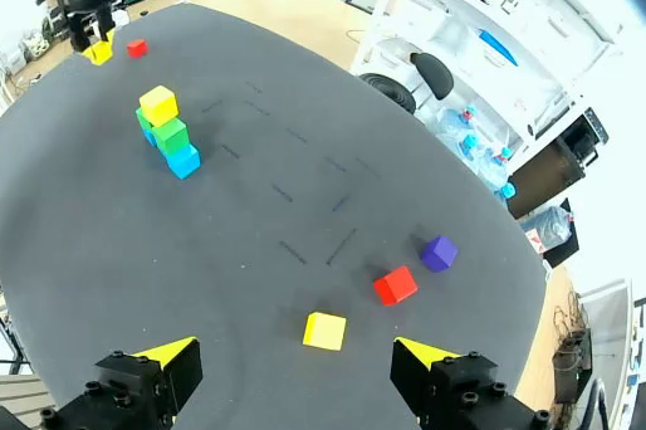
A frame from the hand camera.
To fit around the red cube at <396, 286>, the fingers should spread 4 cm.
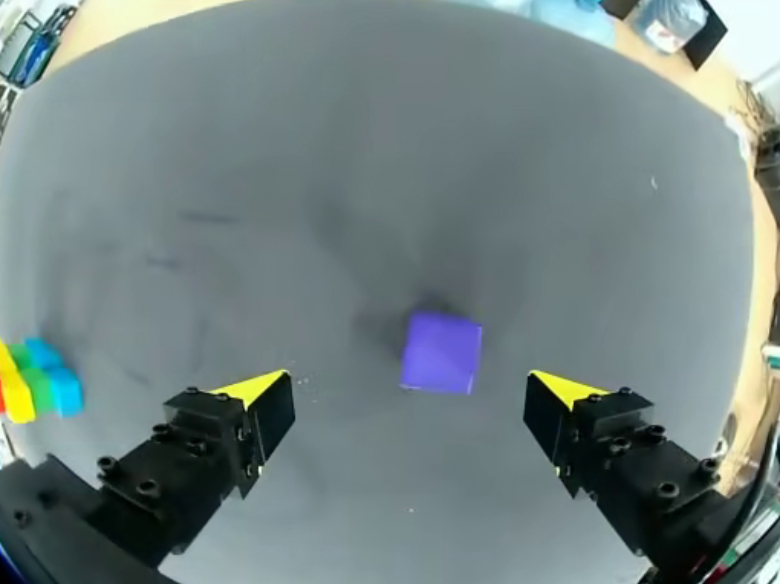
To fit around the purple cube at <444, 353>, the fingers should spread 3 cm.
